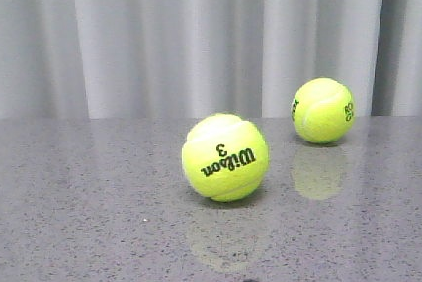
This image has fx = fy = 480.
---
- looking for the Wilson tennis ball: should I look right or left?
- Right.
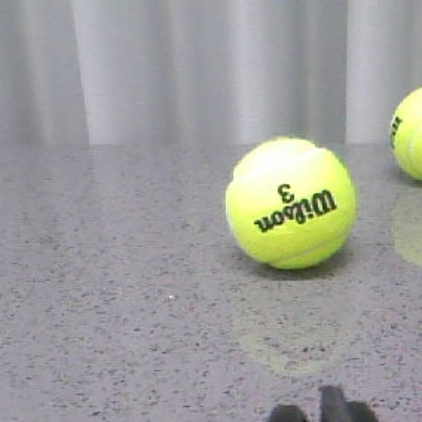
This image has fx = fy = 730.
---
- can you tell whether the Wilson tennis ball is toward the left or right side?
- Right.
